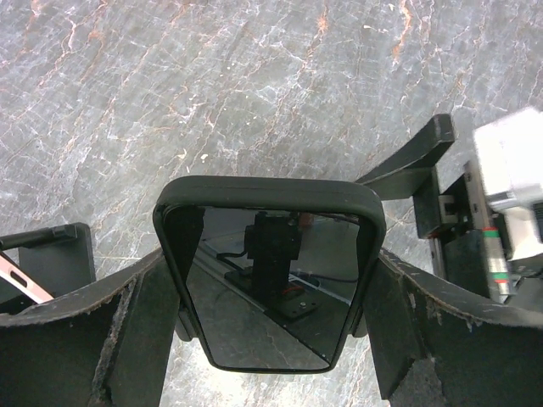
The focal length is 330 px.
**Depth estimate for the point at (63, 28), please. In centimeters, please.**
About 40.8 centimeters.

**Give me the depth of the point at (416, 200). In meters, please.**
Looks like 0.274 meters.

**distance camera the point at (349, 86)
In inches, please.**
It's about 15.9 inches away.

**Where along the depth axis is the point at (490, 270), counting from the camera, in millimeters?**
It's 175 millimeters away.

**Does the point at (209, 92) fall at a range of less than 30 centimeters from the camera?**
No.

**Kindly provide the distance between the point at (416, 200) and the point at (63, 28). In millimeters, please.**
Straight line: 457 millimeters.

